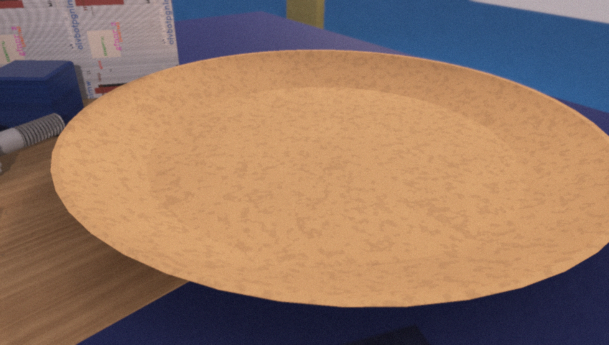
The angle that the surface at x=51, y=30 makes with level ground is 90 degrees.
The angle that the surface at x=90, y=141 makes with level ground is 29 degrees.
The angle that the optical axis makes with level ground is 30 degrees.
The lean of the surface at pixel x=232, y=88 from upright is 66 degrees.
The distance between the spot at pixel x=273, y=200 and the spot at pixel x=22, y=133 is 14 cm.
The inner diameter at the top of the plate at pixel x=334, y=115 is 27 cm.
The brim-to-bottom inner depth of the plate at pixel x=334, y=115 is 2 cm.
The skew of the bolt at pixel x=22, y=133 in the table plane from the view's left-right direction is 60 degrees.
